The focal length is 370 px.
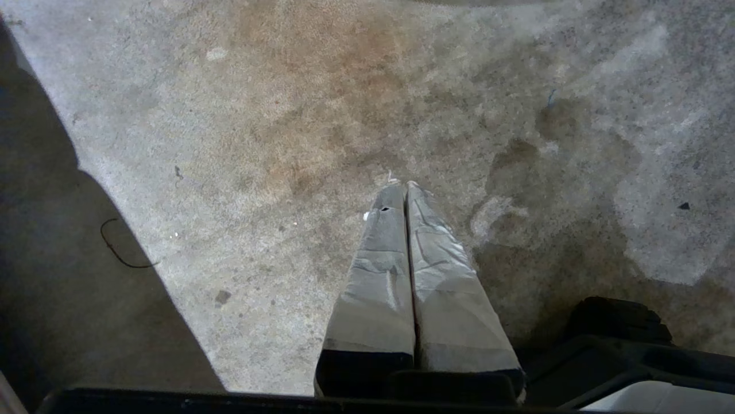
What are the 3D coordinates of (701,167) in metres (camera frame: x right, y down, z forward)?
(0.466, -0.062, 0.513)

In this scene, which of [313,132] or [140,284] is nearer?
[313,132]

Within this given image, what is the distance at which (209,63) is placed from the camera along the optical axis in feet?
1.654

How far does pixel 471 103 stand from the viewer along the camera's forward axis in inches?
19.92

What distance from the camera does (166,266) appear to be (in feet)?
1.786

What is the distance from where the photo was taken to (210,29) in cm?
49.8

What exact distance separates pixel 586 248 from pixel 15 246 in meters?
0.843

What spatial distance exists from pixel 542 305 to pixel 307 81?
464 mm

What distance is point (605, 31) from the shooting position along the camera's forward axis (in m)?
0.491

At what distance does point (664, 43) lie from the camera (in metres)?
0.492

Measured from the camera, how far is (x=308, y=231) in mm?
532

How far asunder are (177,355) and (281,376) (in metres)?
0.162

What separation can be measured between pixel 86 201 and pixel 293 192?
11.99 inches

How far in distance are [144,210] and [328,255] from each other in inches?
10.80

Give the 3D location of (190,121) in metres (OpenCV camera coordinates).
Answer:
(-0.247, -0.127, 0.514)

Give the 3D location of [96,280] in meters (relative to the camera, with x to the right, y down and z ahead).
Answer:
(-0.411, 0.104, 0.557)

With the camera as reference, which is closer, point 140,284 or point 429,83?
point 429,83

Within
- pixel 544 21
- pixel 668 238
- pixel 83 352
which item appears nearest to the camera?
pixel 544 21

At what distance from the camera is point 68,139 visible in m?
0.523

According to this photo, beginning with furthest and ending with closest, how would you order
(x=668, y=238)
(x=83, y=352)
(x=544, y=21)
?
(x=83, y=352), (x=668, y=238), (x=544, y=21)

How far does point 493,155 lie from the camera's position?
515mm

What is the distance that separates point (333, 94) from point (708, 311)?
2.065ft

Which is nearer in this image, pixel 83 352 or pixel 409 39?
pixel 409 39
